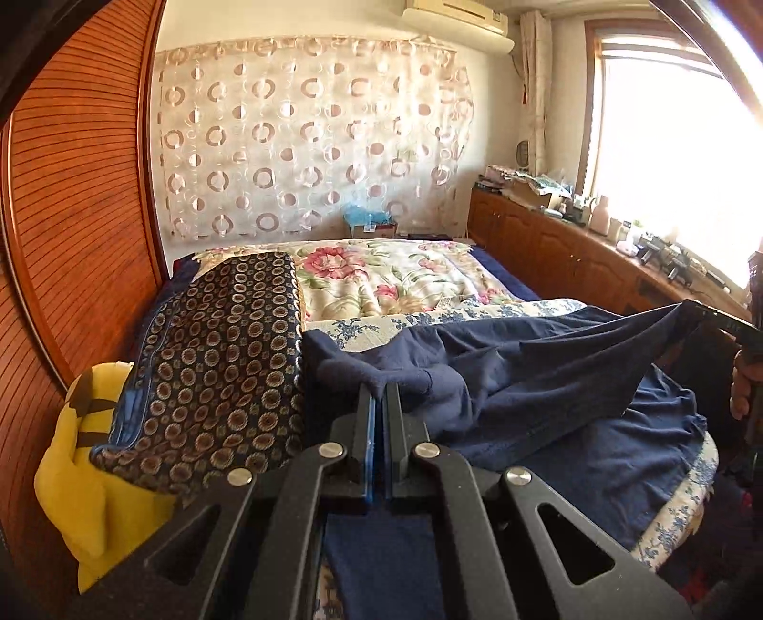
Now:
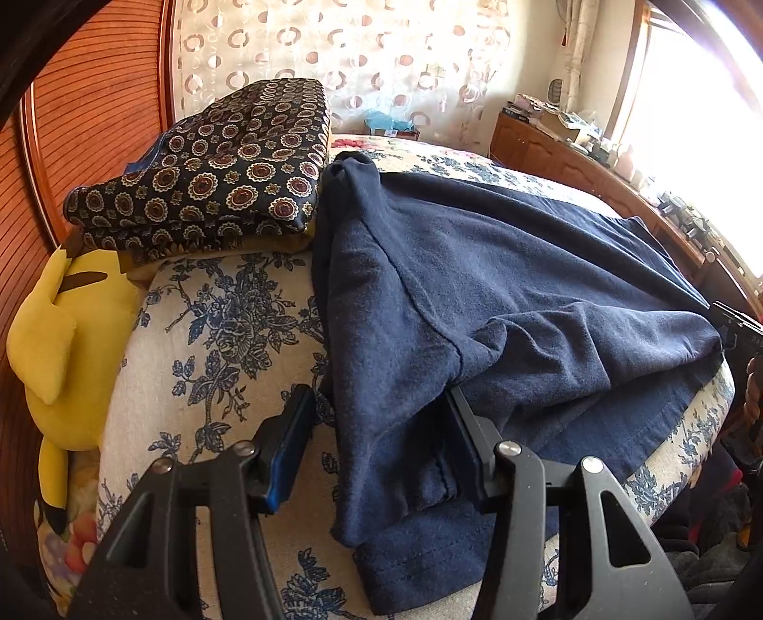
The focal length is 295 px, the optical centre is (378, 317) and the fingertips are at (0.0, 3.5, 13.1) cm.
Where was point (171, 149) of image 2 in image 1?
[162, 376]
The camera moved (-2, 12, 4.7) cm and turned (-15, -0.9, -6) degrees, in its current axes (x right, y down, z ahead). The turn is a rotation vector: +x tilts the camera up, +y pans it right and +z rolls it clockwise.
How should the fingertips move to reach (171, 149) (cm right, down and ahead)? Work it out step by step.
Match in image 1: (162, 376)
Lens distortion: too large to triangulate
Estimated depth ~ 17.2 cm
Right of the camera ~ -17.6 cm
Down from the camera ~ -14.2 cm
Offset = (right, down, depth) - fingertips = (-17.6, -14.2, 17.2) - (0.0, 3.5, 13.1) = (-17.6, -17.7, 4.1) cm
Between the fingers? no
